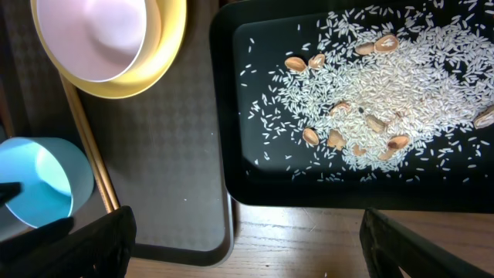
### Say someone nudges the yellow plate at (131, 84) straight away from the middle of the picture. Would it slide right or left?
left

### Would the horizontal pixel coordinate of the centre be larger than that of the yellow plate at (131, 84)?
yes

